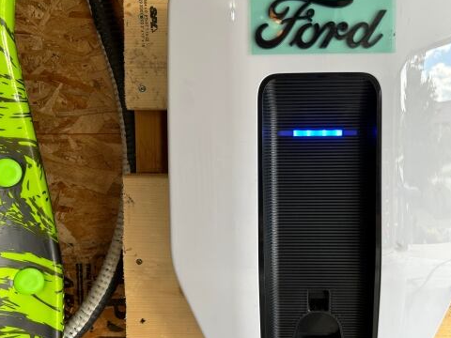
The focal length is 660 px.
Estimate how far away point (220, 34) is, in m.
0.63
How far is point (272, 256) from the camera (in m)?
0.66
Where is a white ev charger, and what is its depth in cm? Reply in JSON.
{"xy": [318, 171], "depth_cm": 65.3}
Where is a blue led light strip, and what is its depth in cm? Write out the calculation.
Pixel: (318, 132)
Endpoints: (278, 133), (356, 132)
Span in pixels = √((356 - 278)² + (133 - 132)²) = 78 px
Actual span ≈ 7.7 cm
Depth = focal length × actual span / span in pixels = 660 × 7.7 / 78 = 65.2 cm
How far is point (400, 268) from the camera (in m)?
0.65
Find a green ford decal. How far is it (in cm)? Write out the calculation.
Pixel: (321, 23)
Endpoints: (250, 23), (393, 22)
Span in pixels = √((393 - 250)² + (23 - 22)²) = 143 px
Actual span ≈ 13.5 cm
Depth = focal length × actual span / span in pixels = 660 × 13.5 / 143 = 62.3 cm
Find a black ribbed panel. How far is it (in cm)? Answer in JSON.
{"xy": [318, 234], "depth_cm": 65.7}
